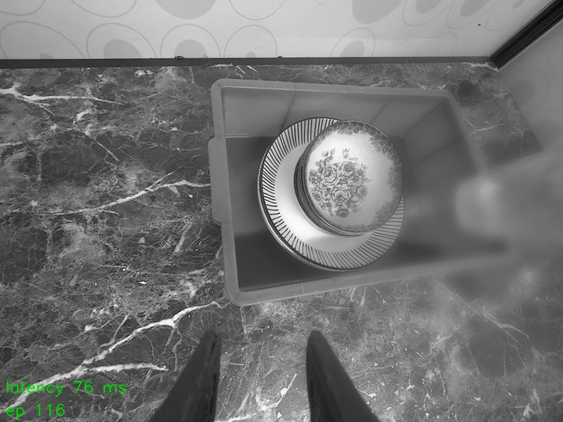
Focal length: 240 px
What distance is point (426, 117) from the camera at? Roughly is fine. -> 41 centimetres
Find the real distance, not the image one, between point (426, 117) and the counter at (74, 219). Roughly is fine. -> 54 centimetres
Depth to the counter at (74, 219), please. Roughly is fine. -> 28 centimetres
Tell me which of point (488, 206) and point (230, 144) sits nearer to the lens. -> point (488, 206)
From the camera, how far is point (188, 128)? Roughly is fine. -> 36 centimetres
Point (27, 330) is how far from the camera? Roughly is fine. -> 24 centimetres
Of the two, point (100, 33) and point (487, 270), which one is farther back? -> point (487, 270)
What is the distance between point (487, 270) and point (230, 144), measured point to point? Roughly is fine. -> 47 centimetres
